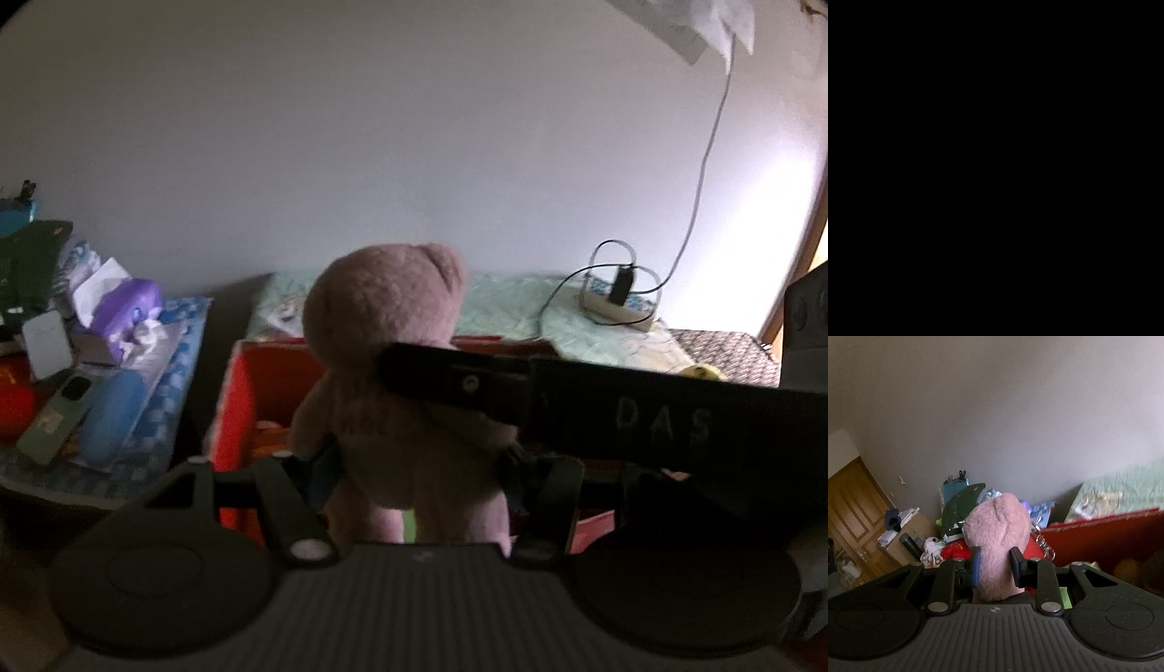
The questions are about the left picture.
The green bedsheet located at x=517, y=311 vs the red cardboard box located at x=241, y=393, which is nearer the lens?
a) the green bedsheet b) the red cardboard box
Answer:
b) the red cardboard box
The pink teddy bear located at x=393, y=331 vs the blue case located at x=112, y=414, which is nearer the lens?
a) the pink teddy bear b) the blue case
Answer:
a) the pink teddy bear
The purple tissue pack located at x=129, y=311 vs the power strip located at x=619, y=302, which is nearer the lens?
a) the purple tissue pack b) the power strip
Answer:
a) the purple tissue pack
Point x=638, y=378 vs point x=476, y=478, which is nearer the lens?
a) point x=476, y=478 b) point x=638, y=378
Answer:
b) point x=638, y=378
